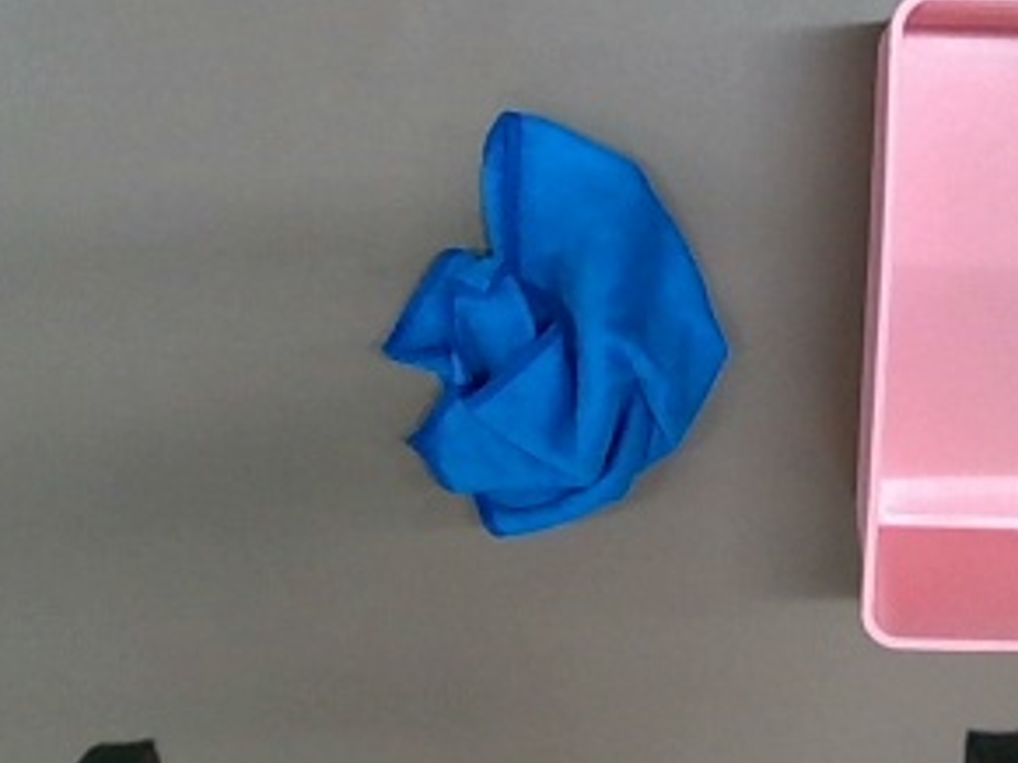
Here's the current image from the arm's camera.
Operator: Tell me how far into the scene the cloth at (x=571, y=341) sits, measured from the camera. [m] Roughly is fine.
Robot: 0.56
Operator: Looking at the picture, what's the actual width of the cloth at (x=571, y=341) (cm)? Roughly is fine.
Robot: 13
